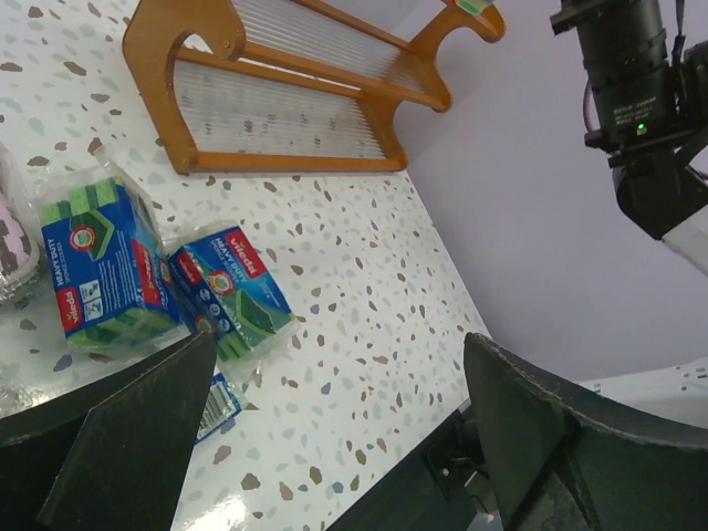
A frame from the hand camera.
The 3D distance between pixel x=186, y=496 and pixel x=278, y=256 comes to 29 cm.
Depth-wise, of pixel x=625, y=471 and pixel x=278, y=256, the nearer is pixel x=625, y=471.
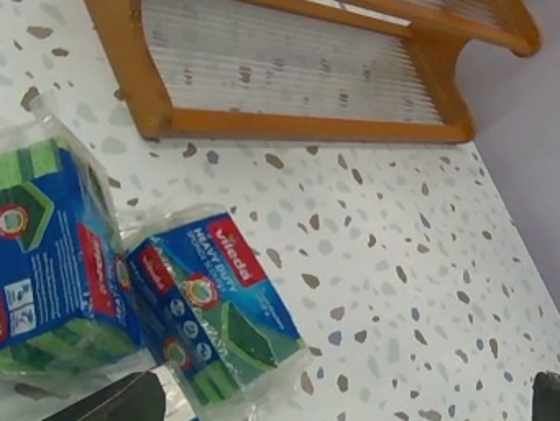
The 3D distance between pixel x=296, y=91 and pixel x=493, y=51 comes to 38 cm.
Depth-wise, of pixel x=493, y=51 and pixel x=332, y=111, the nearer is pixel x=332, y=111.
